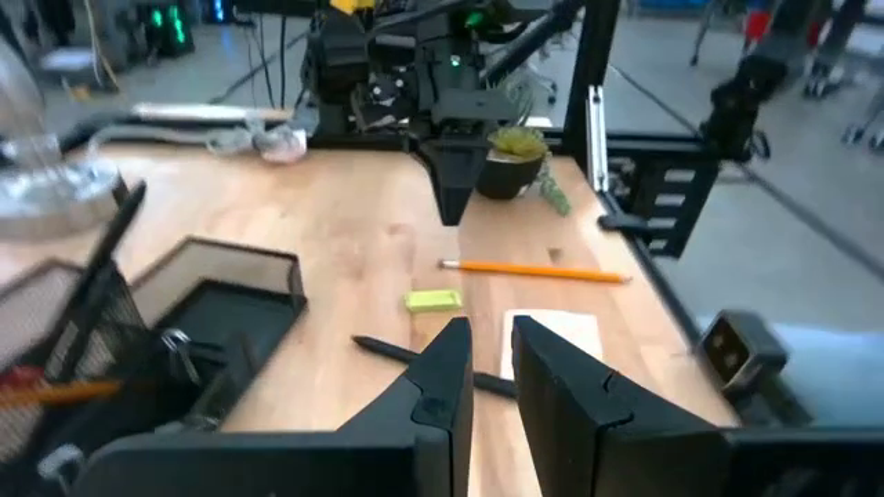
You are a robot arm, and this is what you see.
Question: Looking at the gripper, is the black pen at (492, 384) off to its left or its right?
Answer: right

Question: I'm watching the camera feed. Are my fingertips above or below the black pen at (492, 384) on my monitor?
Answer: above

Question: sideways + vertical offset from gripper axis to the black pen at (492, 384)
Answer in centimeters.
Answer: 2.3 right, 14.5 down

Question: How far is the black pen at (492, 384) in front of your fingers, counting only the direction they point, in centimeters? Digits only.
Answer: 17.5

